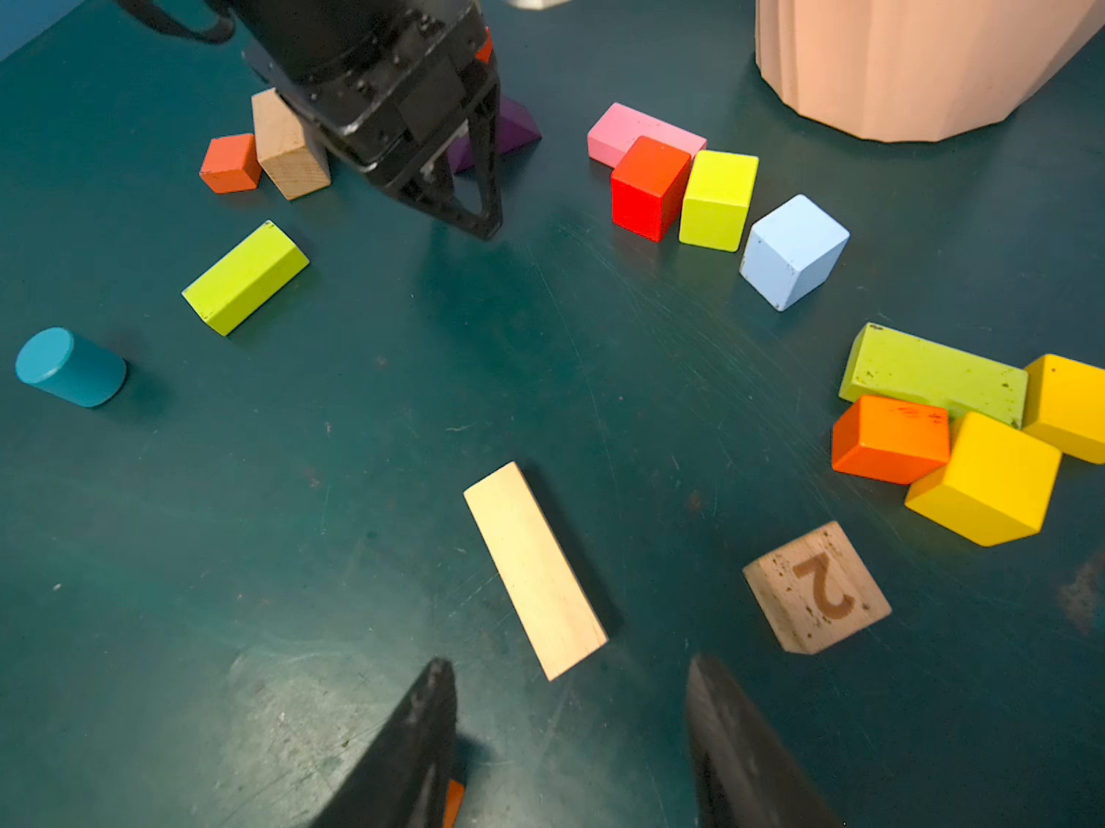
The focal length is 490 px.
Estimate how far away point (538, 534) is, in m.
0.194
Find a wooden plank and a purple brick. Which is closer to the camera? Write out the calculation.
Wooden plank: pixel (563, 629), depth ≈ 18.0 cm
Purple brick: pixel (519, 132), depth ≈ 29.5 cm
Compare the depths: 18.0 < 29.5
Closer: wooden plank
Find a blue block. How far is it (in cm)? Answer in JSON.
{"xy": [796, 244], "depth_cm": 21.6}
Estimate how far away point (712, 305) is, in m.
0.243
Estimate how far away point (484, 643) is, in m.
0.194
